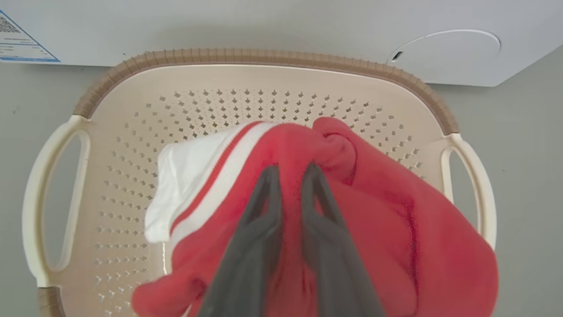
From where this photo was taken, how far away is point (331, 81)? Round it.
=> approximately 11 inches
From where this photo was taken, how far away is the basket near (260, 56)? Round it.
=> approximately 11 inches
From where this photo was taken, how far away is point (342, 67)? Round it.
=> approximately 11 inches
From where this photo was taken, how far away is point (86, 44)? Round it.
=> approximately 14 inches
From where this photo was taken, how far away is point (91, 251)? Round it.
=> approximately 10 inches
